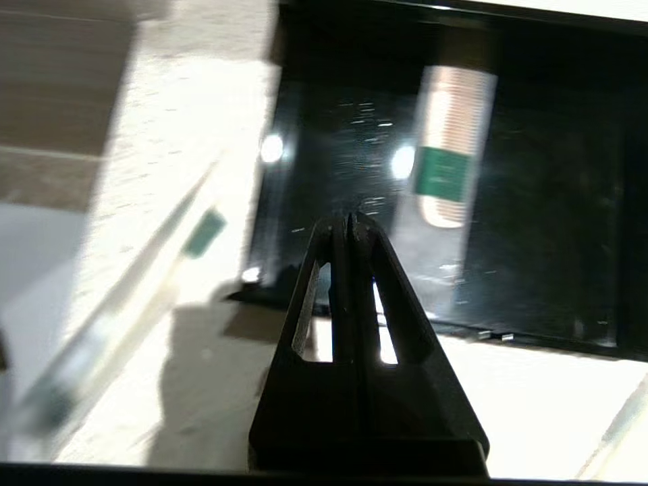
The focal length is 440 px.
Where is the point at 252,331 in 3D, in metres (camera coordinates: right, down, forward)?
(-0.040, 0.049, 0.243)

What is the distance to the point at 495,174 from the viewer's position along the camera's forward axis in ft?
0.821

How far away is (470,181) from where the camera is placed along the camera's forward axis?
0.249 m

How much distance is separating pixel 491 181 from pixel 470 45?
0.074m

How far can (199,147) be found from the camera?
265 millimetres

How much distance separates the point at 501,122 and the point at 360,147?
0.271 feet

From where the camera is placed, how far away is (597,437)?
0.744ft

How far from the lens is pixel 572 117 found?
0.838ft

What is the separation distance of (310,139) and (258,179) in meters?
0.039

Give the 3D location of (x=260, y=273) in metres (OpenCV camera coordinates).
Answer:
(-0.036, 0.017, 0.246)

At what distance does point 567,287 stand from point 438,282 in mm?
69

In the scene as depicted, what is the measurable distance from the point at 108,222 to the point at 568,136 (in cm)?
27.2

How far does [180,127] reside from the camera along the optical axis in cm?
26.8

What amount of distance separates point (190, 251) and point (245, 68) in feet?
0.400

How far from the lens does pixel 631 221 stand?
9.27 inches

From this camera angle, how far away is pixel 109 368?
0.787ft

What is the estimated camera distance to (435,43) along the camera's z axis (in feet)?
0.792

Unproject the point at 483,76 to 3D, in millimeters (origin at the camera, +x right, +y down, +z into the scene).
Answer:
(93, -97, 259)
